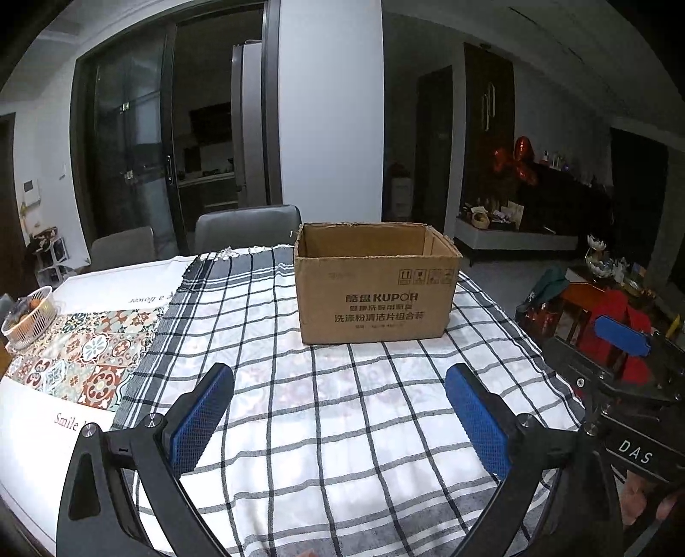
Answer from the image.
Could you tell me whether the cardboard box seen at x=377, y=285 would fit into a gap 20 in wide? Yes.
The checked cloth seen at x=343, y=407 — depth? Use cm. 30.7 cm.
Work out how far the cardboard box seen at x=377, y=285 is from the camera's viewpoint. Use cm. 34.9 cm.
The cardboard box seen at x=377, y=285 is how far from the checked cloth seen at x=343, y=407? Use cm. 16.5 cm.
